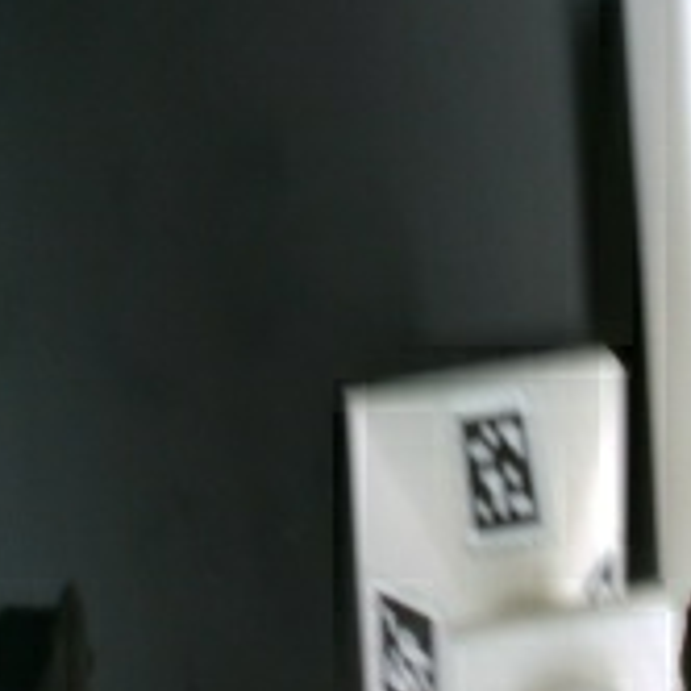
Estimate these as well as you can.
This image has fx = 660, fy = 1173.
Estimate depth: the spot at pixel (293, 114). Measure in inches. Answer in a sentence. In camera coordinates, the spot at pixel (293, 114) has a depth of 7.8 in.
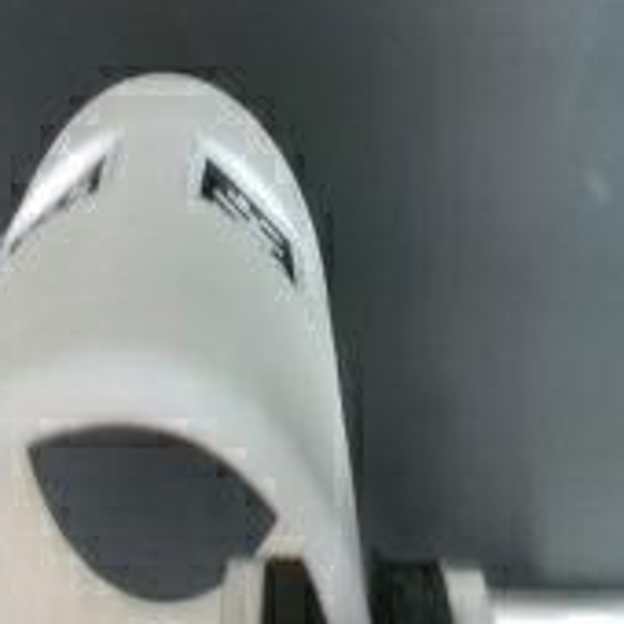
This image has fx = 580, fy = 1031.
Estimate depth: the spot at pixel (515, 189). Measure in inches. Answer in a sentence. In camera coordinates, the spot at pixel (515, 189) has a depth of 8.6 in.
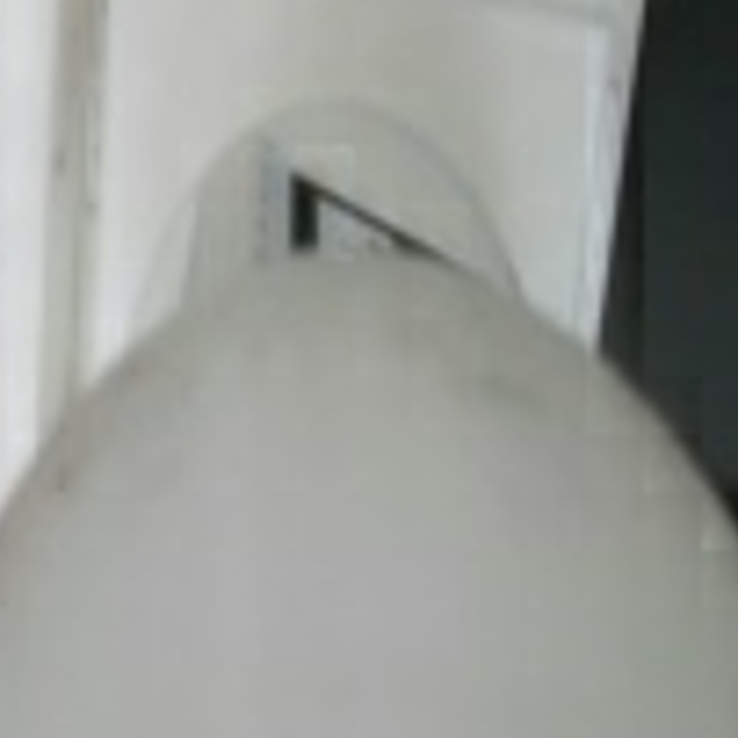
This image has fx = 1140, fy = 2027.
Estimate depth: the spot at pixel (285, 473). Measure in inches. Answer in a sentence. In camera coordinates, the spot at pixel (285, 473) has a depth of 2.4 in.
